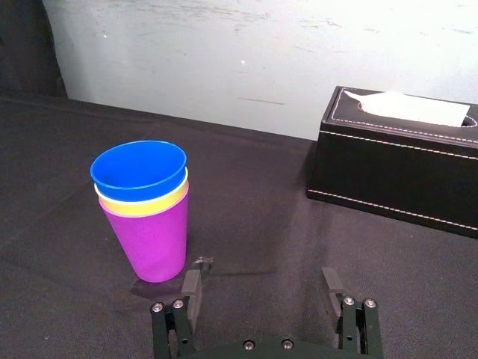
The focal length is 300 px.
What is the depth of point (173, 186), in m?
0.193
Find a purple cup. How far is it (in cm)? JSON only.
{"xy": [153, 238], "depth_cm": 20.6}
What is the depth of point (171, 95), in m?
0.815
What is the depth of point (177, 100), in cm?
81.7
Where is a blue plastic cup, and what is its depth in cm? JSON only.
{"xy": [135, 171], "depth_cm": 22.6}
